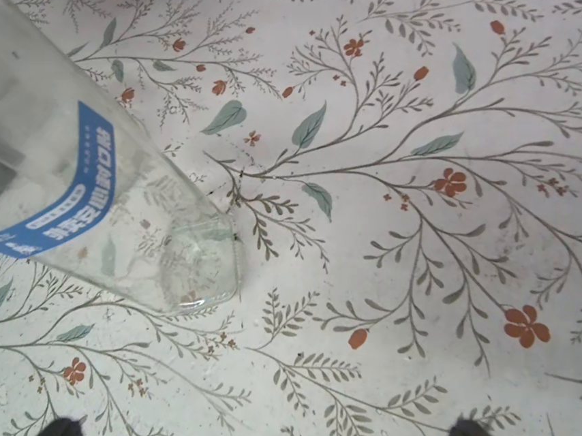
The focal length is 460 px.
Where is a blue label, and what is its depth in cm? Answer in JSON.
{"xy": [76, 212], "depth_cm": 16.4}
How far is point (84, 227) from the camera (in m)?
0.171
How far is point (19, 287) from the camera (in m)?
0.328
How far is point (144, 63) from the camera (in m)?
0.363
